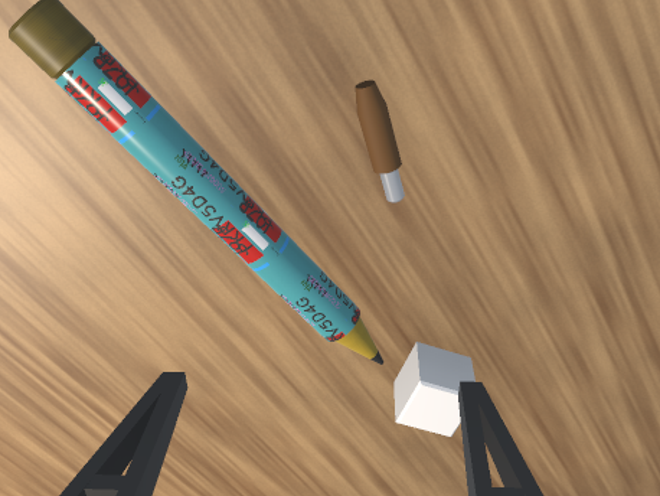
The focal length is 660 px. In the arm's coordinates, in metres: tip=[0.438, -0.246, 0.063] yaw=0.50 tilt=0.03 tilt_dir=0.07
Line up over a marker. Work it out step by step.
Marker: pixel (186, 169)
Spot straight below the gripper: (338, 190)
Offset right in the picture ≈ -0.041 m
Offset up in the picture ≈ 0.012 m
Picture right, in the arm's axes = (cos(yaw), sin(yaw)) = (cos(0.50), sin(0.50)) = (0.878, 0.479)
Picture up, in the arm's axes = (-sin(yaw), cos(yaw)) = (-0.479, 0.878)
Move = offset right × picture right + offset up × picture up = -0.041 × (0.878, 0.479) + 0.012 × (-0.479, 0.878) = (-0.042, -0.009) m
Target = tip + move = (0.438, -0.246) + (-0.042, -0.009) = (0.396, -0.255) m
Distance to move = √((-0.042)² + (-0.009)²) = 0.043 m
Already lined up (within 0.02 m)? 0.043 ≥ 0.02, so no
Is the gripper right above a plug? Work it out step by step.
Plug: pixel (379, 137)
Spot straight below the gripper: (338, 190)
Offset right in the picture ≈ 0.012 m
Offset up in the picture ≈ 0.021 m
Picture right, in the arm's axes = (cos(yaw), sin(yaw)) = (cos(0.50), sin(0.50)) = (0.878, 0.479)
Picture up, in the arm's axes = (-sin(yaw), cos(yaw)) = (-0.479, 0.878)
Move = offset right × picture right + offset up × picture up = 0.012 × (0.878, 0.479) + 0.021 × (-0.479, 0.878) = (0.000, 0.024) m
Target = tip + move = (0.438, -0.246) + (0.000, 0.024) = (0.438, -0.222) m
Distance to move = √(0.000² + 0.024²) = 0.024 m
Lined up (within 0.02 m)? 0.024 ≥ 0.02, so no
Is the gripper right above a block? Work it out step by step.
Block: pixel (431, 390)
Spot straight below the gripper: (338, 190)
Offset right in the picture ≈ 0.031 m
Offset up in the picture ≈ -0.062 m
Picture right, in the arm's axes = (cos(yaw), sin(yaw)) = (cos(0.50), sin(0.50)) = (0.878, 0.479)
Picture up, in the arm's axes = (-sin(yaw), cos(yaw)) = (-0.479, 0.878)
Move = offset right × picture right + offset up × picture up = 0.031 × (0.878, 0.479) + (-0.062) × (-0.479, 0.878) = (0.057, -0.040) m
Target = tip + move = (0.438, -0.246) + (0.057, -0.040) = (0.495, -0.286) m
Distance to move = √(0.057² + (-0.040)²) = 0.070 m
Lined up (within 0.02 m)? 0.070 ≥ 0.02, so no
